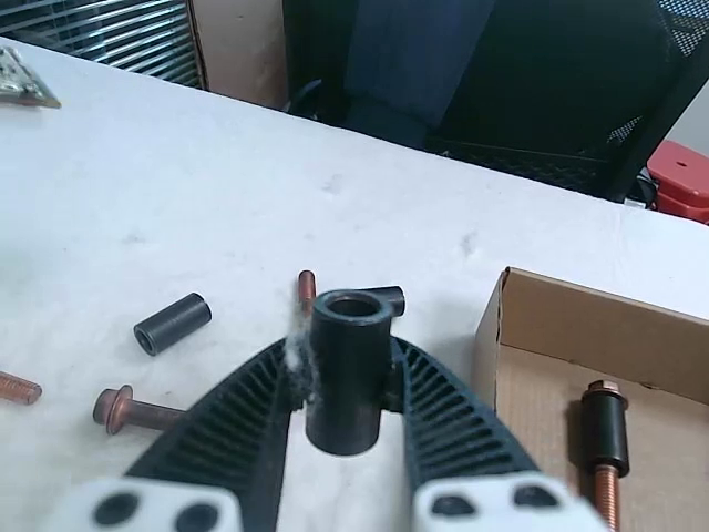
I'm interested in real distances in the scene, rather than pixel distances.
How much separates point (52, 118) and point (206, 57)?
106.5 centimetres

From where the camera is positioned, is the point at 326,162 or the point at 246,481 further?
the point at 326,162

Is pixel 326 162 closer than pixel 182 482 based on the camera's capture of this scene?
No

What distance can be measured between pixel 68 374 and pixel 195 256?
0.101 m

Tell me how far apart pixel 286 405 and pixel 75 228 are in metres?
0.268

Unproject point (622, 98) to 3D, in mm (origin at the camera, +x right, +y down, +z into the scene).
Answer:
(330, -216, 642)

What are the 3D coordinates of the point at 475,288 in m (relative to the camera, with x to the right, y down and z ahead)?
(0.073, 0.014, 0.327)

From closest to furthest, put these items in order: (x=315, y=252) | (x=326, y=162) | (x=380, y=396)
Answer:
(x=380, y=396)
(x=315, y=252)
(x=326, y=162)

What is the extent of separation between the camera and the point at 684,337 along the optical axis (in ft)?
0.838

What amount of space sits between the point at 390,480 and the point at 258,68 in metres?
1.737

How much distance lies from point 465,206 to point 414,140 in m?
0.166

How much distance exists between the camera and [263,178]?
0.396m

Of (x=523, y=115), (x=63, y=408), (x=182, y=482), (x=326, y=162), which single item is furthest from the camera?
(x=523, y=115)

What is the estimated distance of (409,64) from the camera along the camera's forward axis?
49.6cm

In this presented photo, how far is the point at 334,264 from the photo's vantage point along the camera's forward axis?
32.4 centimetres

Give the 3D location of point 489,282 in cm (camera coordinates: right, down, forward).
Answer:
(8.4, 1.0, 33.5)

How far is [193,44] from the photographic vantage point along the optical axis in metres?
1.330

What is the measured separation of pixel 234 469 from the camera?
86 millimetres

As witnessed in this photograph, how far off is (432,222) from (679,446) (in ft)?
0.685

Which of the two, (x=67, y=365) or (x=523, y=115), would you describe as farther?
(x=523, y=115)

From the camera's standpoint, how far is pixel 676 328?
0.253 metres

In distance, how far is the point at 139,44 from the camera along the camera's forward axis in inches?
45.38

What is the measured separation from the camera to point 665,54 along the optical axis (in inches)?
22.97
